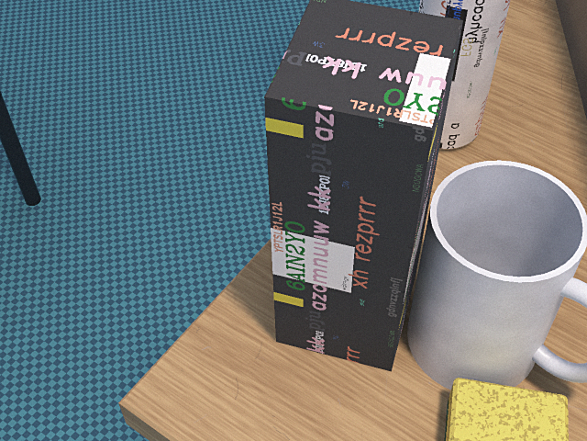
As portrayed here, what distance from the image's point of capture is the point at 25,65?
1.705 metres

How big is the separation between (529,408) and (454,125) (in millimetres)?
203

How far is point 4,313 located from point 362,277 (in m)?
1.058

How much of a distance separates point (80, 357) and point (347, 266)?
964 mm

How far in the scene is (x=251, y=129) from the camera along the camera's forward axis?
5.190 feet

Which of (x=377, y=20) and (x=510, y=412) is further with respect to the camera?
(x=510, y=412)

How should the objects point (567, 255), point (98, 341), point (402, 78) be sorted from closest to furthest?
point (402, 78) < point (567, 255) < point (98, 341)

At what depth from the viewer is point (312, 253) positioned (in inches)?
15.47

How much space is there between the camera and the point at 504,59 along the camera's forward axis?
624 mm

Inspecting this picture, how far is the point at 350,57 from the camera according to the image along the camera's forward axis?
336 millimetres

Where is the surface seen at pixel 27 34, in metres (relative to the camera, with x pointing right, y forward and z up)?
(-0.577, 1.771, 0.402)

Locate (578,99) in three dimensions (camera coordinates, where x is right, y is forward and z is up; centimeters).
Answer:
(20.7, 59.5, 8.8)

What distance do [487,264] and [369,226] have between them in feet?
0.435

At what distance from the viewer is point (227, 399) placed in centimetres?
44.7

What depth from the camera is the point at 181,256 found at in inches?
54.69

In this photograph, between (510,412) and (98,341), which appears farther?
(98,341)

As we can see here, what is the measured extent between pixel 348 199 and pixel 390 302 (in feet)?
0.244

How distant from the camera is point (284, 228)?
384 mm

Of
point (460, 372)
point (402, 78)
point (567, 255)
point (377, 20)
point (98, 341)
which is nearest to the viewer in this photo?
point (402, 78)

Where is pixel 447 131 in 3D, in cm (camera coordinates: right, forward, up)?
(10.3, 54.6, 5.9)

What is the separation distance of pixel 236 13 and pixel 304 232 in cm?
150.8

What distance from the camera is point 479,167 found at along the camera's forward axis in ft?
1.335

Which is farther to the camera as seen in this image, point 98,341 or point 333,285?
point 98,341
